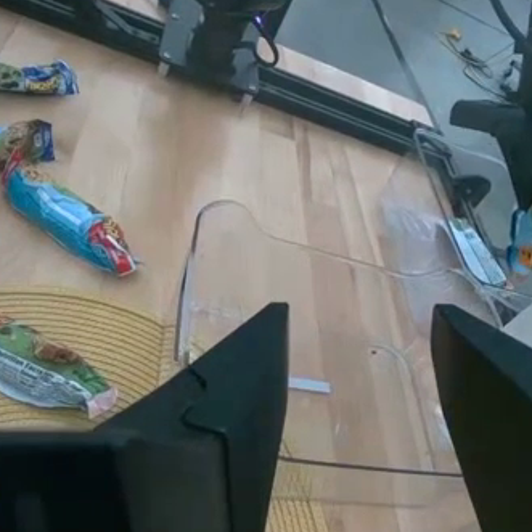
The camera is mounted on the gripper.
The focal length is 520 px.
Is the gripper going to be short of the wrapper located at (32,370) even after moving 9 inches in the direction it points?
No.
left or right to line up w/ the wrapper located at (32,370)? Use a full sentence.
From the hand's current position, the wrapper located at (32,370) is to the left.
